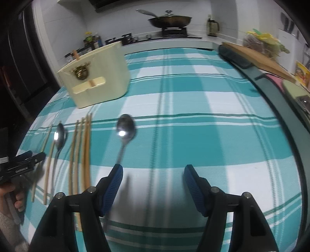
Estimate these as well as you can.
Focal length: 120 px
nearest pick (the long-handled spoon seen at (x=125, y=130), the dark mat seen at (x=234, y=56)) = long-handled spoon
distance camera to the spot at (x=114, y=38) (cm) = 73.4
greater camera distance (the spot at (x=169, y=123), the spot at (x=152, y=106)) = spot at (x=152, y=106)
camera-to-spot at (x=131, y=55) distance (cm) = 52.4
